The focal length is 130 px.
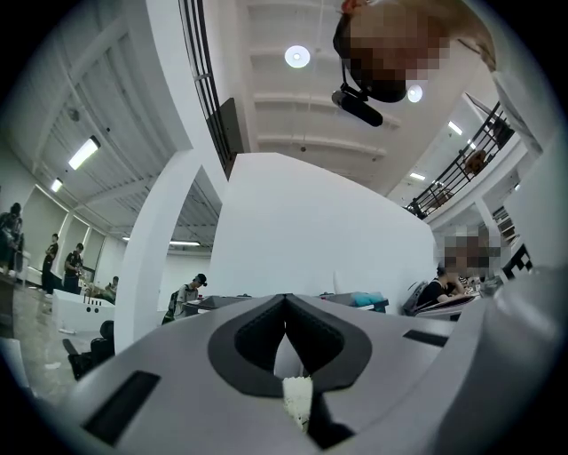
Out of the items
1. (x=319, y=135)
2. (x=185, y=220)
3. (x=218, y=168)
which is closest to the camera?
(x=218, y=168)

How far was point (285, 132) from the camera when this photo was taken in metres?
4.537

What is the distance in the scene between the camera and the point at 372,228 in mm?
1868

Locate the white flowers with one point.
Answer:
[297, 403]

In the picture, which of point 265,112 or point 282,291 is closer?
point 282,291

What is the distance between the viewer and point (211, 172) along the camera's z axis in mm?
1532

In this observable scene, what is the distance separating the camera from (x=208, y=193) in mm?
1716

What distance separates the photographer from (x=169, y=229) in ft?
2.824

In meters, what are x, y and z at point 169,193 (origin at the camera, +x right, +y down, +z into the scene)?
(-0.904, -0.281, 0.852)

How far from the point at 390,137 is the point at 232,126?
656.0cm

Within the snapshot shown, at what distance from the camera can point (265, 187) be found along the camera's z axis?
2093 millimetres

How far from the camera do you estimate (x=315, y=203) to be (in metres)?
1.996

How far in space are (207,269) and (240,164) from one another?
3241 millimetres

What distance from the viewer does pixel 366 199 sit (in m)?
2.137

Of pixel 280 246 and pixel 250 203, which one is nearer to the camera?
pixel 280 246

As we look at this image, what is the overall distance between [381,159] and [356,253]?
610.1 centimetres

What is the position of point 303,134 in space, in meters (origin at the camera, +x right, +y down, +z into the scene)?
(0.795, -3.688, 4.586)

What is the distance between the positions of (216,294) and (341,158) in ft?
21.123
